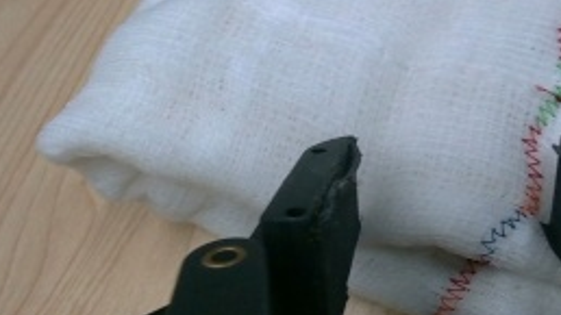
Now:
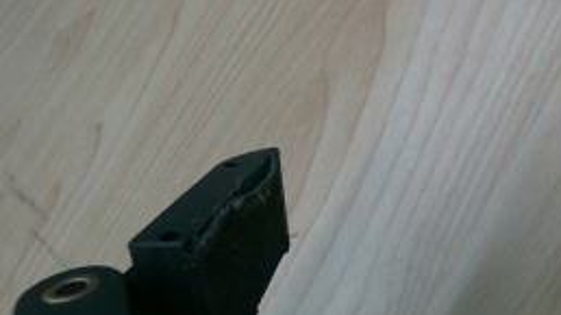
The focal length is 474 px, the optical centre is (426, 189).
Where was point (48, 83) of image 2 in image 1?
out of view
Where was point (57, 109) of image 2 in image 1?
out of view
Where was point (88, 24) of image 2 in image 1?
out of view
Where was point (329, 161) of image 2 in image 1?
out of view
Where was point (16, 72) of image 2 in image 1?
out of view
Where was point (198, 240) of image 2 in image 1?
on the gripper
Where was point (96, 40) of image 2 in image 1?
out of view
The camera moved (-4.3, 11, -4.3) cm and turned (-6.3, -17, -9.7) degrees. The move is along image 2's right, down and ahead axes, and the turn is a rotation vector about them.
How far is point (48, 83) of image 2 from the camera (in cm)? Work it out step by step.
Match in image 1: out of view, so can't triangulate
Depth by eye ≈ 24.1 cm
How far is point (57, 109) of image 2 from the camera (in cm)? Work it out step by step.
Match in image 1: out of view, so can't triangulate
Depth by eye ≈ 23.1 cm
